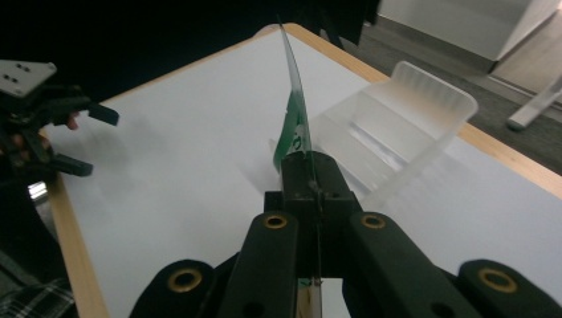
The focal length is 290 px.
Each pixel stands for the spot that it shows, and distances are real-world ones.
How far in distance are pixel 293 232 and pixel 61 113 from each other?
43.2cm

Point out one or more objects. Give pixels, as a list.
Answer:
- packet [296, 113]
- clear plastic container [390, 125]

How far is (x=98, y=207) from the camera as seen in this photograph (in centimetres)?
38.6

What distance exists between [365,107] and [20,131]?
44.0 centimetres

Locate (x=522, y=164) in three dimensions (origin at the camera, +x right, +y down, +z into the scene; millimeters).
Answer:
(351, 9, 414)

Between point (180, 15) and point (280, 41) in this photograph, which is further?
point (180, 15)

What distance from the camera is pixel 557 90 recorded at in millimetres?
1351

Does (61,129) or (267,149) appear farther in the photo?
(61,129)

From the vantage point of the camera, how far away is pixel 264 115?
480mm

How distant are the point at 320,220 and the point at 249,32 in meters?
1.568

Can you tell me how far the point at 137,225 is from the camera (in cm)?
36.6

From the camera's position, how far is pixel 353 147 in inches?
16.43

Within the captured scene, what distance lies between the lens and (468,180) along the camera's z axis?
0.382 metres

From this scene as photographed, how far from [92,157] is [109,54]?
0.805 m

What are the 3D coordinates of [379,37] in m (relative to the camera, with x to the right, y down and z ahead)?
(0.625, -0.762, 1.807)

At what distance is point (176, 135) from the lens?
1.509ft

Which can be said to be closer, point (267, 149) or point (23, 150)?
point (23, 150)

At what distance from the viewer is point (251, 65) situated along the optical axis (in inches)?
22.38
